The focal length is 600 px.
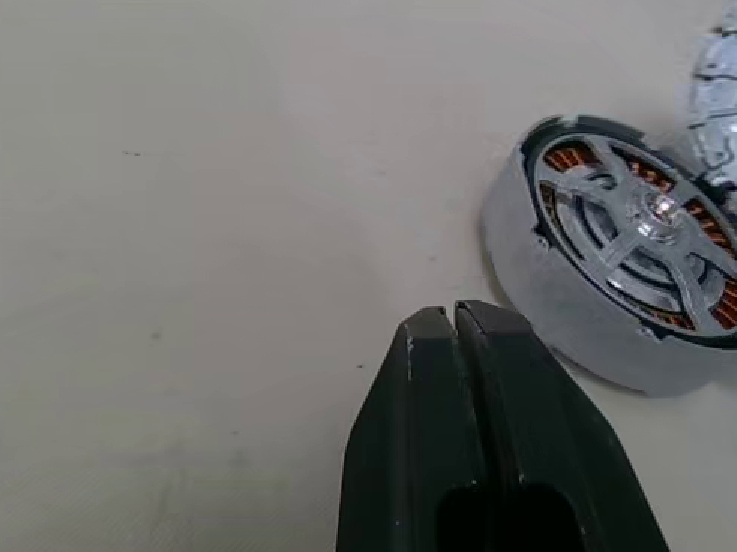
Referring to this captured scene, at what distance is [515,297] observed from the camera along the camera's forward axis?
0.17 metres

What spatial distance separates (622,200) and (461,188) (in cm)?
5.2

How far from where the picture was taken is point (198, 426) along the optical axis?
0.408ft

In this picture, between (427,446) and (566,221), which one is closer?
(427,446)

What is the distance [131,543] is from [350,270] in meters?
0.08

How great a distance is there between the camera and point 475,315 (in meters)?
0.09

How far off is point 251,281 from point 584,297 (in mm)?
87

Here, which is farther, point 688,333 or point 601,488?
point 688,333

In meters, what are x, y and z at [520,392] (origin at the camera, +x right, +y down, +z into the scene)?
(0.018, 0.014, 0.069)

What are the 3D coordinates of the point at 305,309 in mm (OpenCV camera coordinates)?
(-16, 8, 151)

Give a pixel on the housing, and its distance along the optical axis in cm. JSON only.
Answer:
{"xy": [551, 288], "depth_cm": 16.1}

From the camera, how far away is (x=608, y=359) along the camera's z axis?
0.16 meters

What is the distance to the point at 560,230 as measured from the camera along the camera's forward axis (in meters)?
0.17

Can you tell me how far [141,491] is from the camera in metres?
0.11

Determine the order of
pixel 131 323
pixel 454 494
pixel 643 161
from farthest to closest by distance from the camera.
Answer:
1. pixel 643 161
2. pixel 131 323
3. pixel 454 494

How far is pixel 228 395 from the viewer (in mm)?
130

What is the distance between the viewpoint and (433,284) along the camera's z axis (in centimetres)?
17.0
